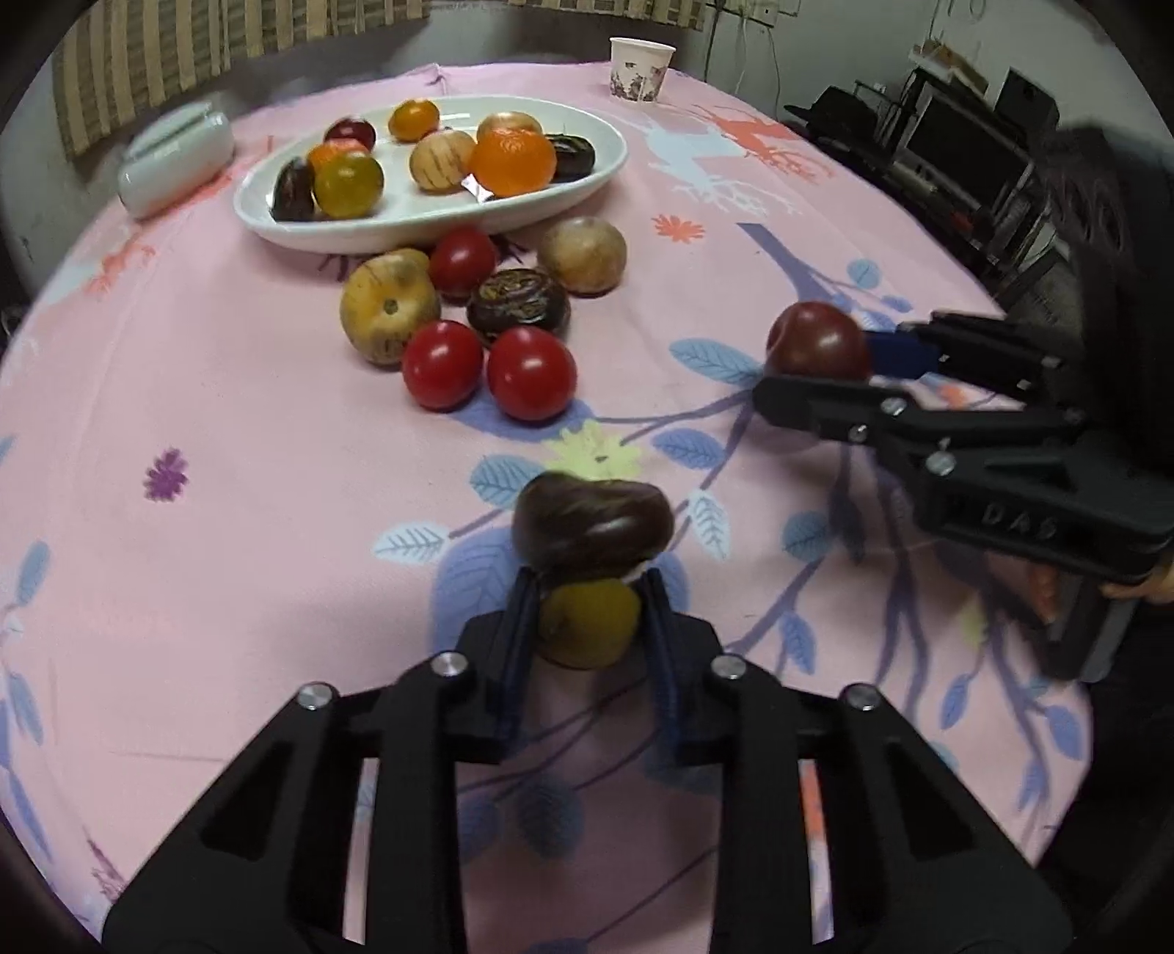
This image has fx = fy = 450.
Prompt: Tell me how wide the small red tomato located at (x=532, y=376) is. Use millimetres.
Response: 29

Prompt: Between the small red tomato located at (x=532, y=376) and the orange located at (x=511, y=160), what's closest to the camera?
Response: small red tomato

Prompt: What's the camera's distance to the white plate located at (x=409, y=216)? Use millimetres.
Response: 155

